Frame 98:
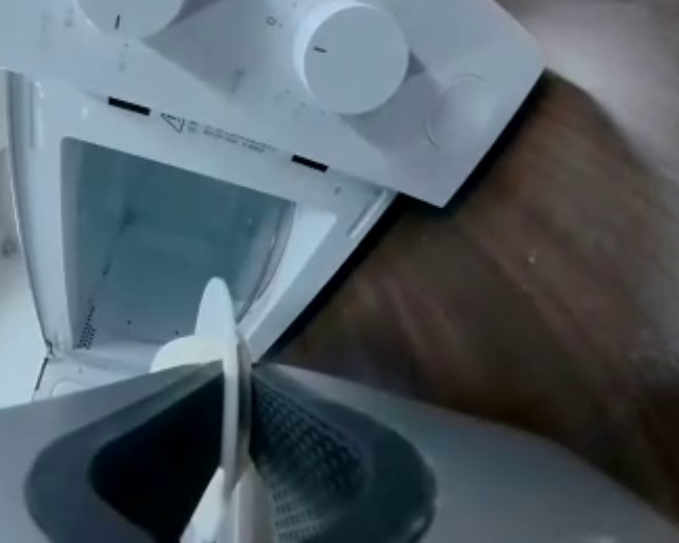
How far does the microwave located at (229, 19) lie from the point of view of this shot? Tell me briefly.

I'd say 83 millimetres.

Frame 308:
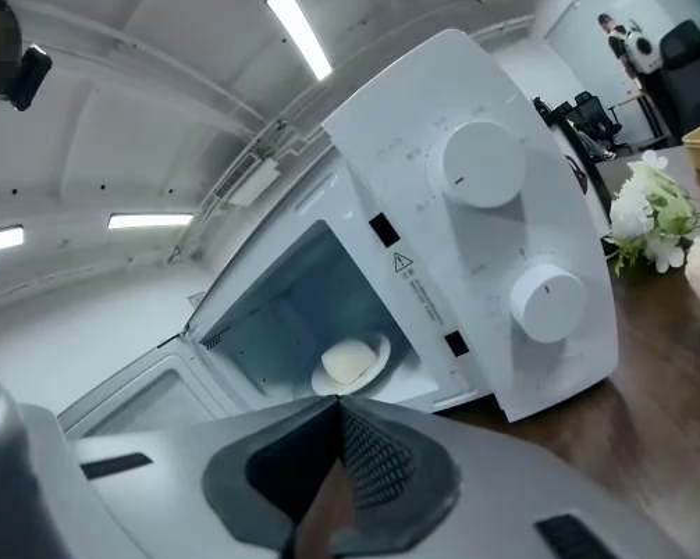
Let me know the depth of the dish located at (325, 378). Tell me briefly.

Looks like 276 millimetres.

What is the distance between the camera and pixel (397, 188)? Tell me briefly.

Around 105 millimetres.

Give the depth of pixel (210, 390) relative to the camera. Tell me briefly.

255 millimetres, roughly.

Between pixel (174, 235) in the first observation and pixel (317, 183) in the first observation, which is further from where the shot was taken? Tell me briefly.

My answer is pixel (174, 235) in the first observation.

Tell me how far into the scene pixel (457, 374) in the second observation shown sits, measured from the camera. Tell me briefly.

Roughly 160 millimetres from the viewpoint.

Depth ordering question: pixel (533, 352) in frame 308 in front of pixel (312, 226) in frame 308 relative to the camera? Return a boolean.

true

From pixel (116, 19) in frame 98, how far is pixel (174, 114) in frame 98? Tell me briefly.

It comes to 46 millimetres.

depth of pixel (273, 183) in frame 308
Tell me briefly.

Approximately 3460 millimetres.

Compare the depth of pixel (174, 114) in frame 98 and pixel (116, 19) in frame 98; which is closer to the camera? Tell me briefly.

Pixel (116, 19) in frame 98 is nearer the lens.

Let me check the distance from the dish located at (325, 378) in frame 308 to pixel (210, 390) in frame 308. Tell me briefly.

It comes to 177 millimetres.

